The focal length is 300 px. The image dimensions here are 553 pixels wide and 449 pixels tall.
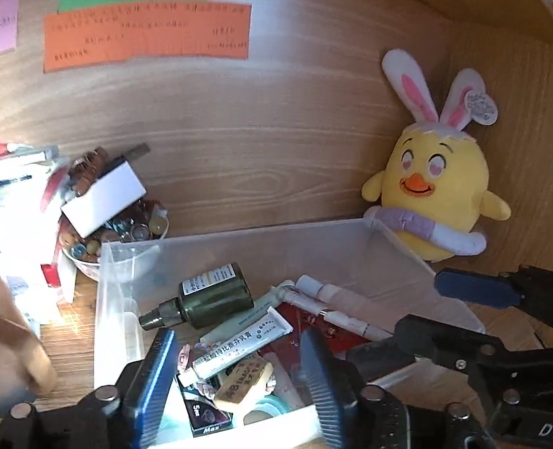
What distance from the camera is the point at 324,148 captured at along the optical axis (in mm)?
384

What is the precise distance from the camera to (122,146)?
0.279 meters

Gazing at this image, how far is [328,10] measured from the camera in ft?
0.940

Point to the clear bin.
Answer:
[122, 255]

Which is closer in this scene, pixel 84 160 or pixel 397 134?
pixel 84 160

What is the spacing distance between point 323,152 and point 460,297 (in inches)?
10.52

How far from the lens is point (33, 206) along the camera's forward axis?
0.570ft

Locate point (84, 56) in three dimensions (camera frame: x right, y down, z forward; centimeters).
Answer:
(-17.5, -16.9, 21.5)

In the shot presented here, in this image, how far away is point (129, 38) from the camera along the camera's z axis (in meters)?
0.228

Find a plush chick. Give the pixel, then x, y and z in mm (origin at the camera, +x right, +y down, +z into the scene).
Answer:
[437, 186], at (188, -48, 317)

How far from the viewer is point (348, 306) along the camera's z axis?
0.251 m

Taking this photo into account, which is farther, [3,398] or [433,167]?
[433,167]

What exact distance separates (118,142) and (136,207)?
0.074 m

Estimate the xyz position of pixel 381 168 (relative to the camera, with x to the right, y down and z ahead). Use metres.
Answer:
(0.160, -0.087, 0.439)

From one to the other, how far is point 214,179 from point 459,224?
29.2 centimetres

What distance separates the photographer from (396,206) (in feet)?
1.180

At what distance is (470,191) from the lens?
306mm

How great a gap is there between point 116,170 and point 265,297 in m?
0.171

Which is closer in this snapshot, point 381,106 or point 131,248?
point 131,248
